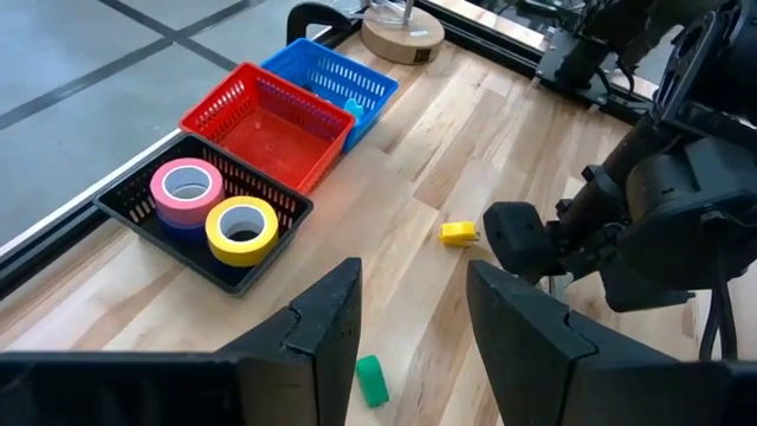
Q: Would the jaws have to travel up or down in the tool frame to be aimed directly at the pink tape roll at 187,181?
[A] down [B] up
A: A
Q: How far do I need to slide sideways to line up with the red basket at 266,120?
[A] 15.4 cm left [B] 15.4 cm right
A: A
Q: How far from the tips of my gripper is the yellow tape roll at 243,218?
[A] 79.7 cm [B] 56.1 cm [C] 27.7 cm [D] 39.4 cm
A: C
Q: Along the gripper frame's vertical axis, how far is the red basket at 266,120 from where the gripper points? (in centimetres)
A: 0.6 cm up
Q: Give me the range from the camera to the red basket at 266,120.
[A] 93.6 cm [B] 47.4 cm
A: B
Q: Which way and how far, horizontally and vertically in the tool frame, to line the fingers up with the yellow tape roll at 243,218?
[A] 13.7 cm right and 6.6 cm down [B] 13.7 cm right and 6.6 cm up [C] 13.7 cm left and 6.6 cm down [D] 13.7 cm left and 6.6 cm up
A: C
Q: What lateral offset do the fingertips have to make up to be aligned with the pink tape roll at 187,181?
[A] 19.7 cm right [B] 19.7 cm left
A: B
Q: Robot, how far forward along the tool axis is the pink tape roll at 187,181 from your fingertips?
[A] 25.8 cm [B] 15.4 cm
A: A
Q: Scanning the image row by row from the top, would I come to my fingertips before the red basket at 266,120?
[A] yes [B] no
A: B
